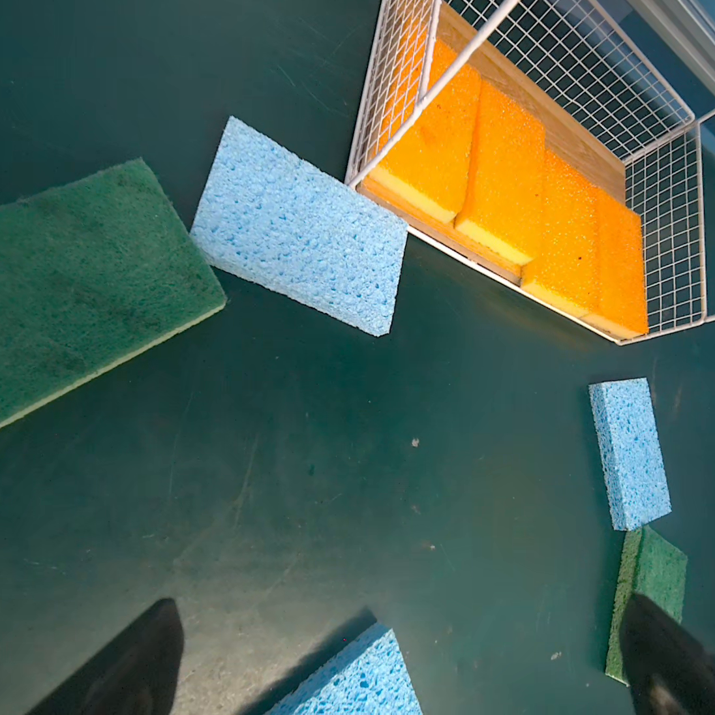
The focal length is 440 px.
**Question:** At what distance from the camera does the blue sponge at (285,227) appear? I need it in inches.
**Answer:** 9.4 inches

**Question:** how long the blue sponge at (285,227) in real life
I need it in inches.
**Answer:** 4.5 inches

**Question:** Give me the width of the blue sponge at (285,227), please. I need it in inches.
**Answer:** 2.9 inches

